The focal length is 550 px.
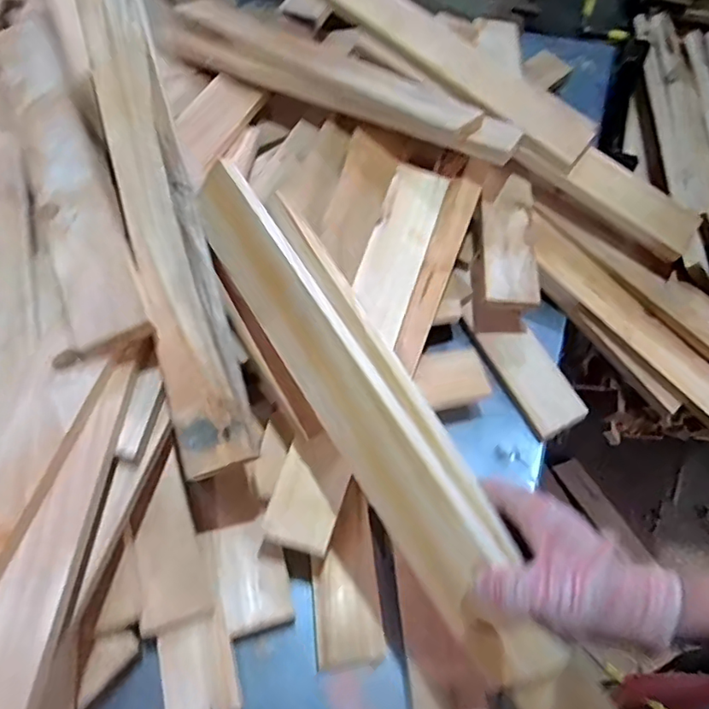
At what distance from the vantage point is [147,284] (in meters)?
0.54

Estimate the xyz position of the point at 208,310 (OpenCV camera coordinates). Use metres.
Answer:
(-0.140, -0.041, 0.540)

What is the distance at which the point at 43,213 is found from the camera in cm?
59.6

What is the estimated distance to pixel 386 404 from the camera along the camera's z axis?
444mm

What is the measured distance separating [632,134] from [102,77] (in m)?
0.84

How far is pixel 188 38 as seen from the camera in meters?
0.80

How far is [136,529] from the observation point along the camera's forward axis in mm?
551

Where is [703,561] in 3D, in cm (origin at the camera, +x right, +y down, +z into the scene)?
(86.1, 51.1, 130.6)

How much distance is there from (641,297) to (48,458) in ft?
2.40

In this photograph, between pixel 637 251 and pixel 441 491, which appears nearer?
pixel 441 491

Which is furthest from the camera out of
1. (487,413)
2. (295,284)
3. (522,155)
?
(522,155)

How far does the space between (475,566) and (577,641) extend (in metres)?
0.08

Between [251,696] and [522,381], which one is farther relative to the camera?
[522,381]

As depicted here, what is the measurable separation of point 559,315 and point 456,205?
213 millimetres

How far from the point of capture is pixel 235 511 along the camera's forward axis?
594 millimetres

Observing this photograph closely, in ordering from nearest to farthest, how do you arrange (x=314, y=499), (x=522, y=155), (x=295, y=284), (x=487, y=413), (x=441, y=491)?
(x=441, y=491), (x=295, y=284), (x=314, y=499), (x=487, y=413), (x=522, y=155)

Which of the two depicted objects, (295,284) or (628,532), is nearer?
(295,284)

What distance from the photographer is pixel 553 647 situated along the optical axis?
37.4 cm

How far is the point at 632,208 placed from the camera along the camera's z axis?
770 millimetres

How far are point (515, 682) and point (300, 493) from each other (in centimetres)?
25.7

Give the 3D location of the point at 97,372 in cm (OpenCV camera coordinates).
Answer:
(-23.4, 1.7, 51.3)

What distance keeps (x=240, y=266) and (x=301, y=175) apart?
0.28 m

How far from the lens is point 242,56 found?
30.52 inches
